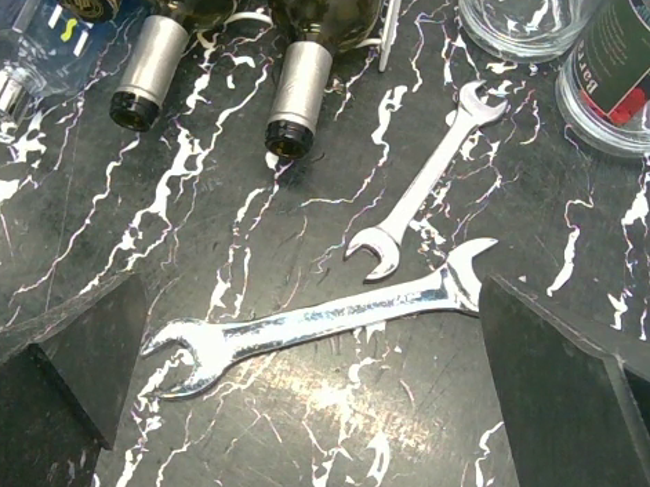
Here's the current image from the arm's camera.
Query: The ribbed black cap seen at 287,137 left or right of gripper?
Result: left
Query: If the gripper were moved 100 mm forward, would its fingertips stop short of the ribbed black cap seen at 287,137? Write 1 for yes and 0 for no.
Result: 1
